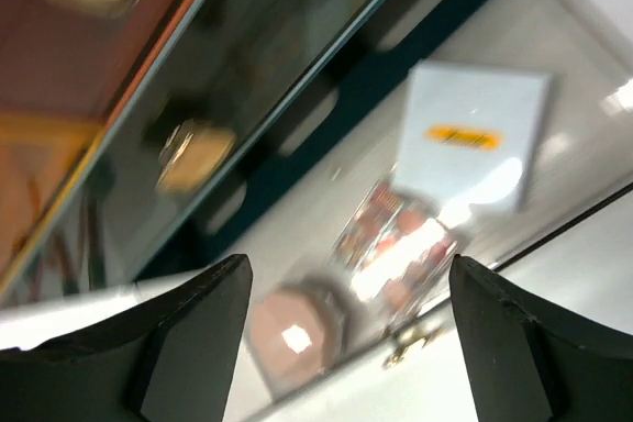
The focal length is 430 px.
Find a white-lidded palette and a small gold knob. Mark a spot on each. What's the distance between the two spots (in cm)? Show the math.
White-lidded palette: at (475, 137), depth ≈ 25.5 cm
Small gold knob: at (412, 337), depth ≈ 28.0 cm
Difference across the image ≈ 13.0 cm
Depth difference = 28.0 - 25.5 = 2.5 cm
Total distance = sqrt(difference across the image^2 + depth difference^2) = sqrt(13.0^2 + 2.5^2) = 13.2 cm
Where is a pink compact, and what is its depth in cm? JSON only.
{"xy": [291, 332], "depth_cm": 29.1}
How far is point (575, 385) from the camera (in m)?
0.066
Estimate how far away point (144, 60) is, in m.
0.155
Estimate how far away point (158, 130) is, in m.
0.189
